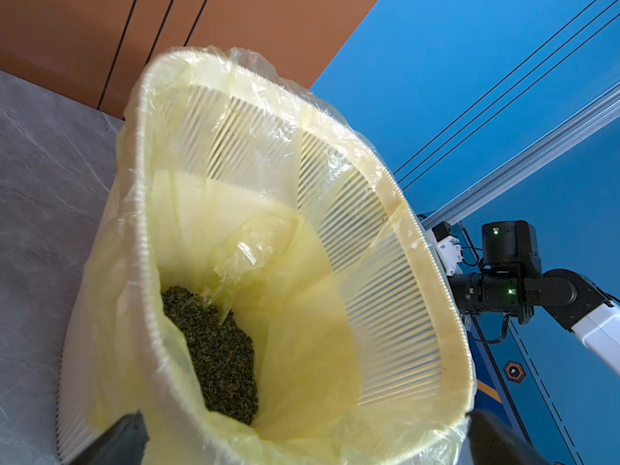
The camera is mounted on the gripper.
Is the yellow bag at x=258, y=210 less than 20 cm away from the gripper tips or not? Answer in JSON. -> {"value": false}
